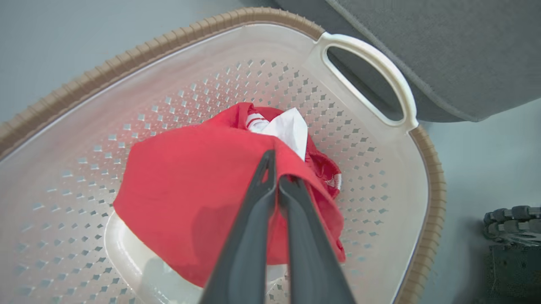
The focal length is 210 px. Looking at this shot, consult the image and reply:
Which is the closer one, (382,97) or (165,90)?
(165,90)

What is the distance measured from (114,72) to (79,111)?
3.1cm

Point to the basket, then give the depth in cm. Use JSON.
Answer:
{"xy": [126, 59], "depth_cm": 11.9}

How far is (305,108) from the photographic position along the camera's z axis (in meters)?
0.252

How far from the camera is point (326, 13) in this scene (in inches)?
11.02

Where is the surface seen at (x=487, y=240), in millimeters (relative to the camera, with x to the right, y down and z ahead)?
(407, 181, 367)

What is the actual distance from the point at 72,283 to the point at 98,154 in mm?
95

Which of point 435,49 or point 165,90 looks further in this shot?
point 435,49

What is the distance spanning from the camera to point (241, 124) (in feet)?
0.729

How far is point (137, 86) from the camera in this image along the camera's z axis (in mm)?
137

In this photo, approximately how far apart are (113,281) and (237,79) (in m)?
0.222

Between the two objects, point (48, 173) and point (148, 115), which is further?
point (148, 115)

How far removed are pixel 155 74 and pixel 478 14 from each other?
0.286 meters

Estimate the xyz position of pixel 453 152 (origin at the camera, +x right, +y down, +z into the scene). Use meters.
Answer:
(0.373, 0.016, 0.413)

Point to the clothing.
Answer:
[189,189]

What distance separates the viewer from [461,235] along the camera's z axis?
35.7cm

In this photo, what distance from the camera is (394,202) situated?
0.657 ft

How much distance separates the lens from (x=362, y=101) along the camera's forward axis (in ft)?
0.655

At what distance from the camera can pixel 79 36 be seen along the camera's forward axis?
28.4cm
